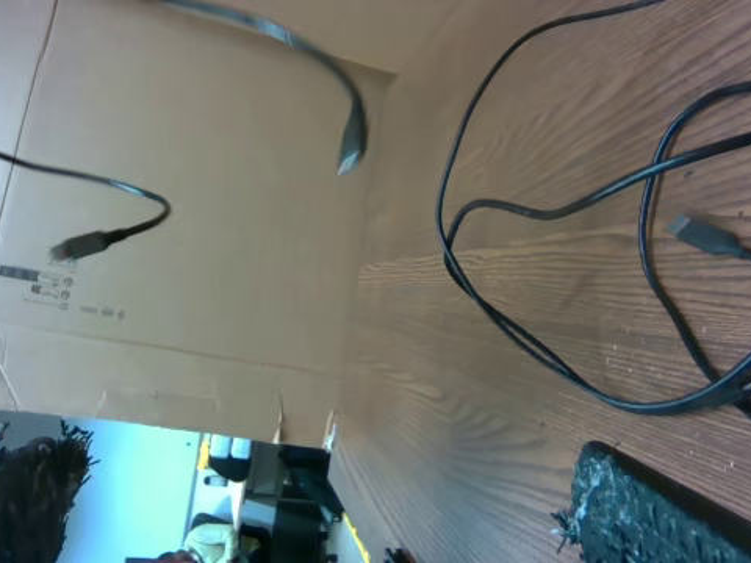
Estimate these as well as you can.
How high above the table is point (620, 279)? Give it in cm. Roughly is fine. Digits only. 0
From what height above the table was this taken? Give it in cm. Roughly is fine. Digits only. 26
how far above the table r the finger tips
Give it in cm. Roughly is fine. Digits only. 24
